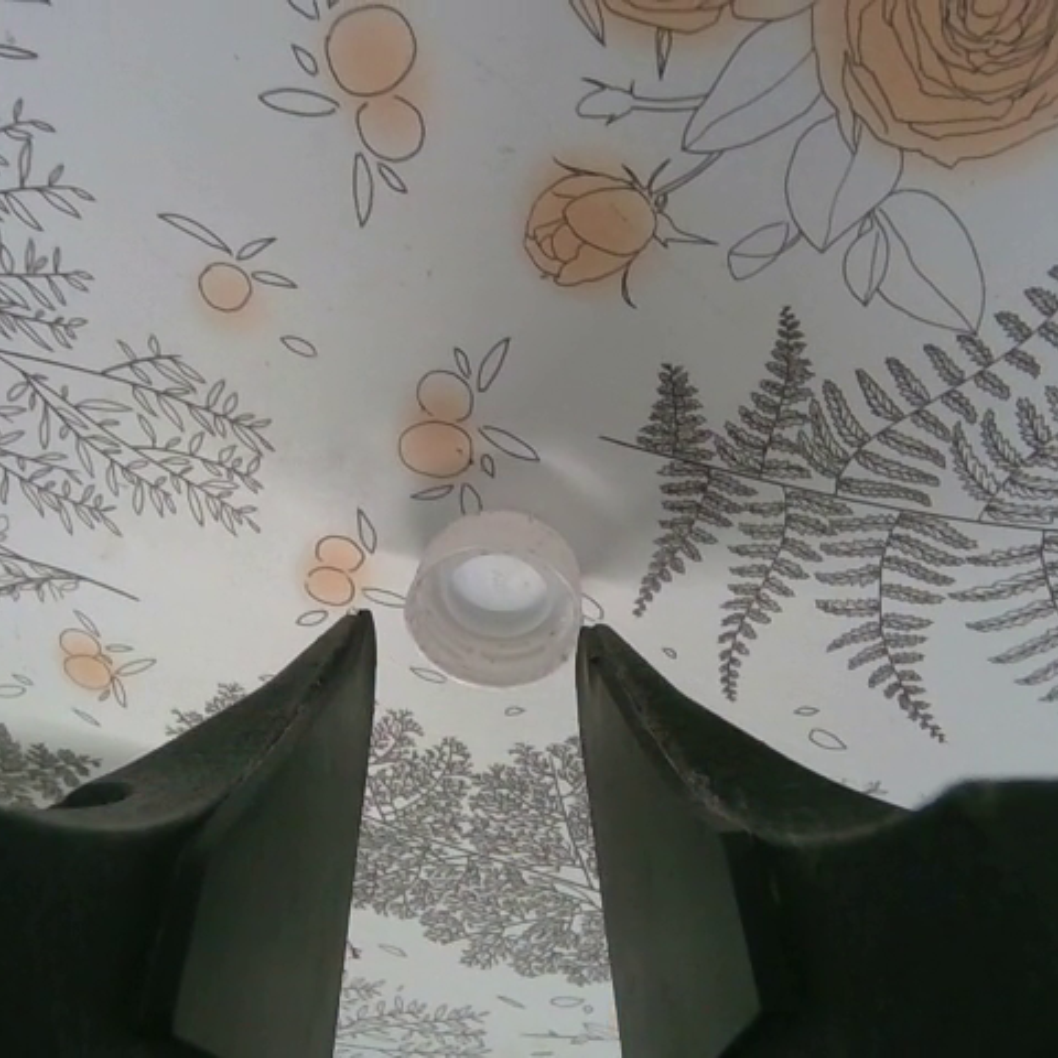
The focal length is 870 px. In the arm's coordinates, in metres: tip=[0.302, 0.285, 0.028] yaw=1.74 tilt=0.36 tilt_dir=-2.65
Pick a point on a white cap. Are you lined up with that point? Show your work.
White cap: at (497, 598)
Spot straight below the gripper: (474, 636)
Offset right in the picture ≈ 0.004 m
Offset up in the picture ≈ 0.006 m
Picture right, in the arm's axes = (cos(yaw), sin(yaw)) = (cos(1.74), sin(1.74)) = (-0.168, 0.986)
Picture up, in the arm's axes = (-sin(yaw), cos(yaw)) = (-0.986, -0.168)
Move = offset right × picture right + offset up × picture up = 0.004 × (-0.168, 0.986) + 0.006 × (-0.986, -0.168) = (-0.007, 0.003) m
New position = tip + move = (0.302, 0.285) + (-0.007, 0.003) = (0.295, 0.288) m
Distance to move = √((-0.007)² + 0.003²) = 0.008 m
Lined up (within 0.02 m)? 0.008 < 0.02, so yes
